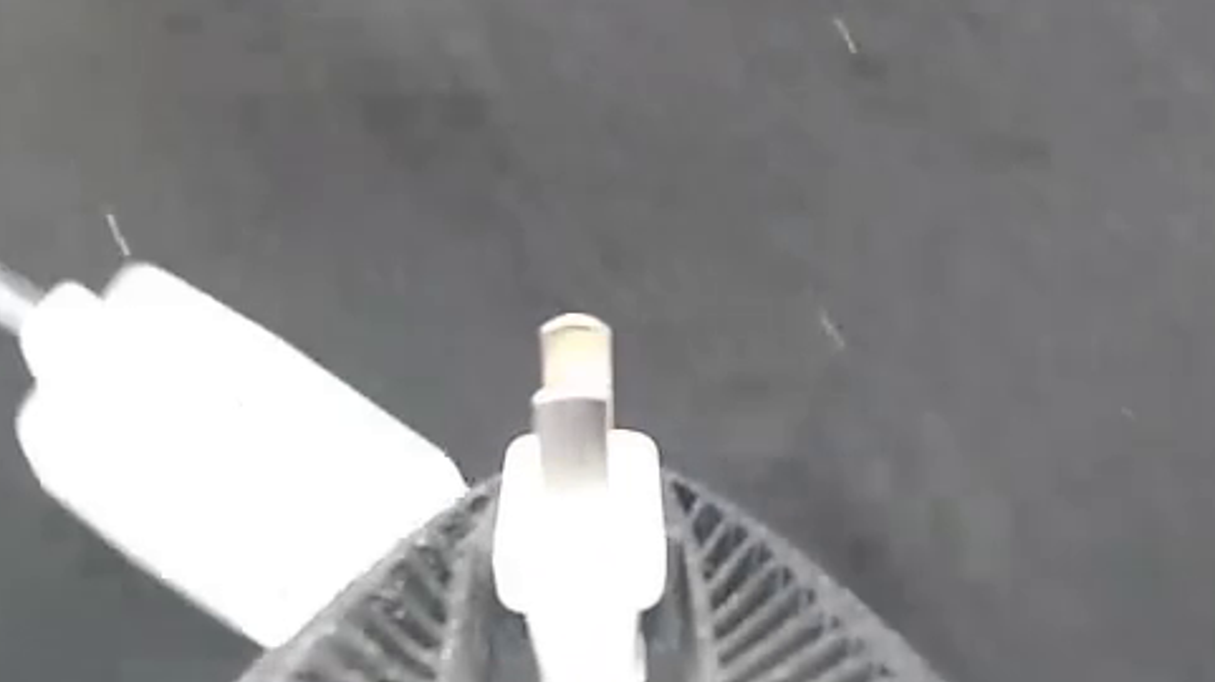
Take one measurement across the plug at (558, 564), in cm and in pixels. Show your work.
Physical span ≈ 1.8 cm
Edge pixels: (493, 564), (665, 564)
Span in the image = 665 - 493 = 172 px
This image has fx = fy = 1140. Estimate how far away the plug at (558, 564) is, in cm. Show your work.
Distance = focal length · physical span / span in the image = 1140 · 1.8 / 172 = 11.9 cm
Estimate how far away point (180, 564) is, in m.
0.144
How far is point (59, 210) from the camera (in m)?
0.159
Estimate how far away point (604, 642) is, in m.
0.116
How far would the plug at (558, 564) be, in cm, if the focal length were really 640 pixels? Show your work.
Distance = focal length · physical span / span in the image = 640 · 1.8 / 172 = 6.7 cm
